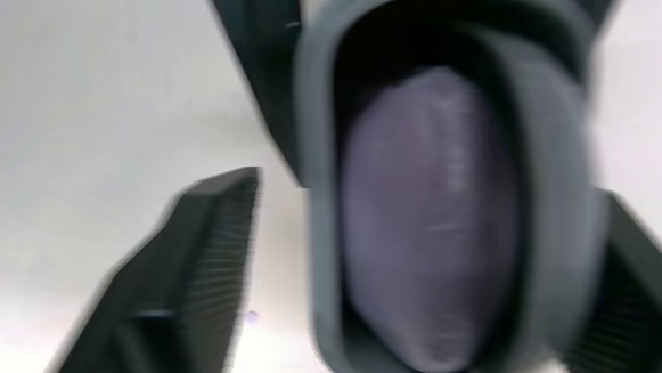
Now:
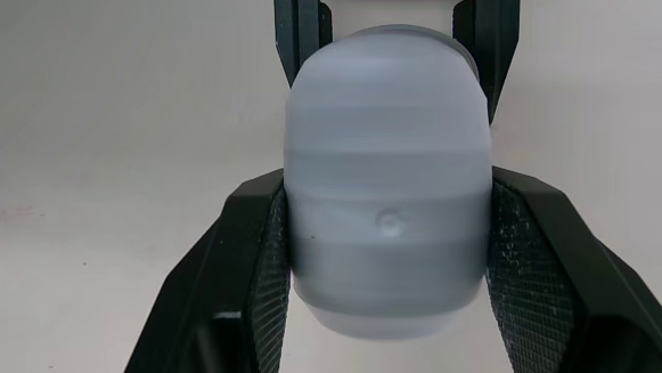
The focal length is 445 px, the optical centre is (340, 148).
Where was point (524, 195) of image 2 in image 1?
on the gripper
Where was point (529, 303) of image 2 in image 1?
on the gripper
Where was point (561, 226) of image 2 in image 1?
on the gripper
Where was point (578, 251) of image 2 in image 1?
on the gripper
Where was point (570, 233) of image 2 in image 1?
on the gripper
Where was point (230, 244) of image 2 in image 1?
on the gripper
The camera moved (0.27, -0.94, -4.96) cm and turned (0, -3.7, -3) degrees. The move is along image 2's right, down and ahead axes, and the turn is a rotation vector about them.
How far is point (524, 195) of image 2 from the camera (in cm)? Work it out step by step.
Match in image 1: it moves with the camera, so can't triangulate
Estimated depth ≈ 7.4 cm
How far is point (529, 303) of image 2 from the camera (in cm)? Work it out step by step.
Match in image 1: it moves with the camera, so can't triangulate
Estimated depth ≈ 7.0 cm
